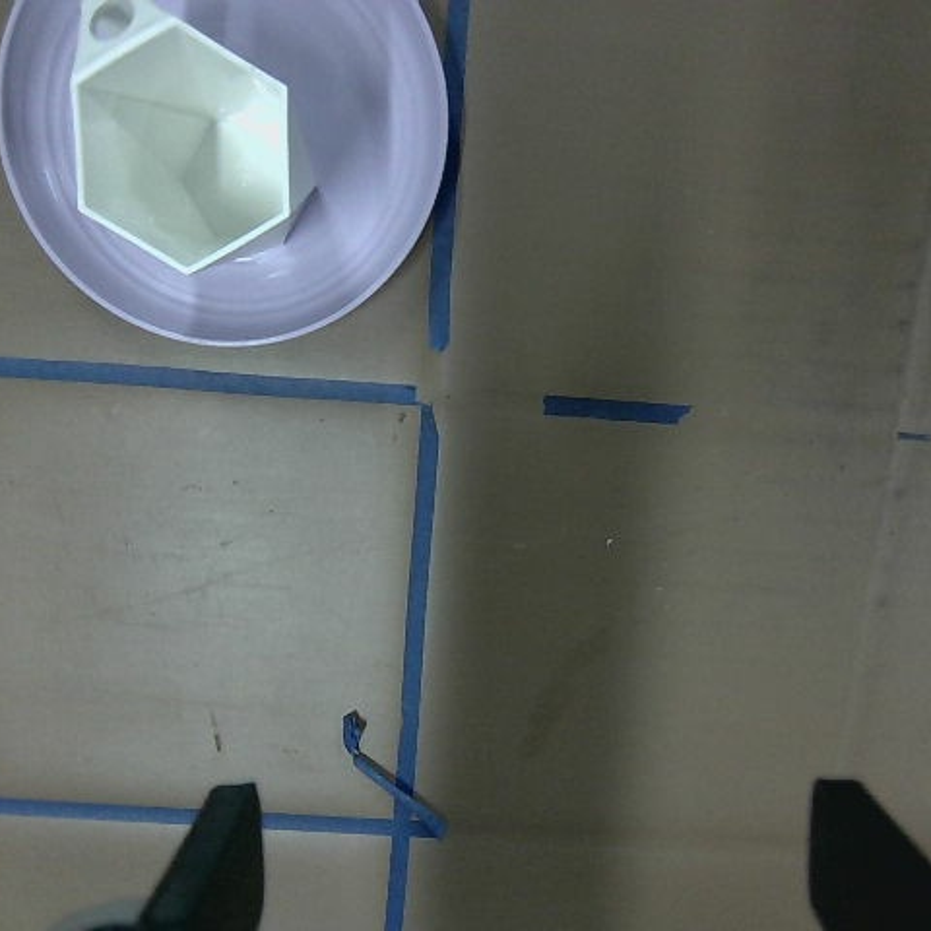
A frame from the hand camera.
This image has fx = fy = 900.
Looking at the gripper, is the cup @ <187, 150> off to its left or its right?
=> left
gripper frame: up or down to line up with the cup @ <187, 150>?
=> up
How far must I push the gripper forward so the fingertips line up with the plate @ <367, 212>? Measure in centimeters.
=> approximately 27.7 cm
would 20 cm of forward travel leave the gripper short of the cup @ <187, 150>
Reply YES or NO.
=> YES
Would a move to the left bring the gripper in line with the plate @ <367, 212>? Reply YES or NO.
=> YES
